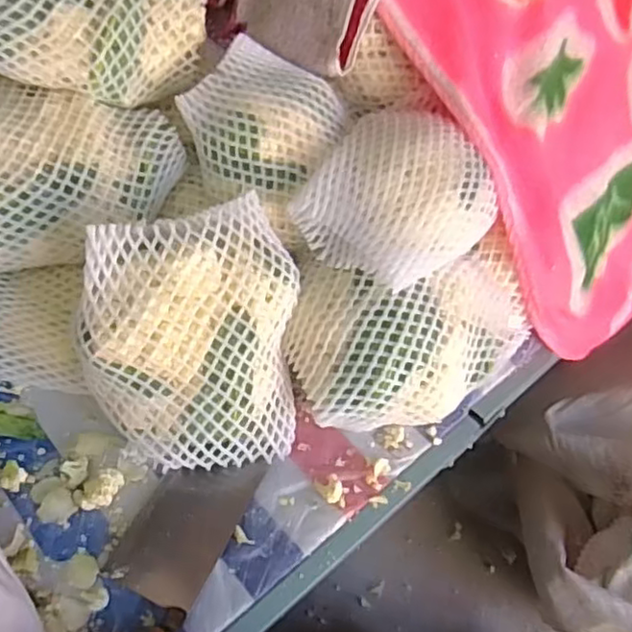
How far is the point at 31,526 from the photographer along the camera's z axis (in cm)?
54.6

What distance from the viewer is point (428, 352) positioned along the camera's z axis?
2.006 feet

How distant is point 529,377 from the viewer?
0.773 meters

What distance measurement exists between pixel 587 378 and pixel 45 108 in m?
0.868

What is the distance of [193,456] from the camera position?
1.930 feet

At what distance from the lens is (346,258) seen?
0.624m

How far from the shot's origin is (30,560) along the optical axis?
52.7cm

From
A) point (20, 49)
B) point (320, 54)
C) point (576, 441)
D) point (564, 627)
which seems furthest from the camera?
point (576, 441)

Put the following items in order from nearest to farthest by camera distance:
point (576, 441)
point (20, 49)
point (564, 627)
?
point (20, 49) < point (564, 627) < point (576, 441)

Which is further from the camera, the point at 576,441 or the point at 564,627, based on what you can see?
the point at 576,441

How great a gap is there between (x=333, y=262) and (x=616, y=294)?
0.426m

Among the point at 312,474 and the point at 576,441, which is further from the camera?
the point at 576,441

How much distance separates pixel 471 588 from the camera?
984mm

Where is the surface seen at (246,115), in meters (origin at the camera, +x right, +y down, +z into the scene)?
(-0.072, -0.194, 0.630)

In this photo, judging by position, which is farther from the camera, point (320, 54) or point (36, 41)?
point (320, 54)

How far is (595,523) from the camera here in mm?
1038

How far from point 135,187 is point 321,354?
24.4 centimetres

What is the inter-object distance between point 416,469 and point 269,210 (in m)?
0.296

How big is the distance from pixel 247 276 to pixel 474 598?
67.1cm

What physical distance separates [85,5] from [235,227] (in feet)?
0.808

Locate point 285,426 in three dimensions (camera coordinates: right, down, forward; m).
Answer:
(-0.034, 0.110, 0.632)

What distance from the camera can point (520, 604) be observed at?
0.980 metres

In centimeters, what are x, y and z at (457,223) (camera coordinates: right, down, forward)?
(13.0, -8.7, 63.3)
